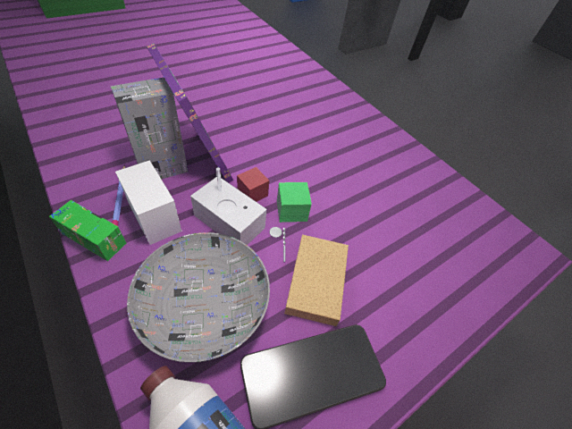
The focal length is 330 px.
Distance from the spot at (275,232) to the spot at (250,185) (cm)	8.2
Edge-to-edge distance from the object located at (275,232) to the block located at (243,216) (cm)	0.8
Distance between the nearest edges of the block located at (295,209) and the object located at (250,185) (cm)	1.7
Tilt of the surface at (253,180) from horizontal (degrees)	0
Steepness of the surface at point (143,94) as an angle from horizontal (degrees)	2
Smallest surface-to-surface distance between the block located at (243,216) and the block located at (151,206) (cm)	2.7
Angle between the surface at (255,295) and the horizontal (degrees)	43
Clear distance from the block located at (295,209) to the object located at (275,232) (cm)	1.0
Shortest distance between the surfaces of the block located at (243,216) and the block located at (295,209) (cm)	2.5
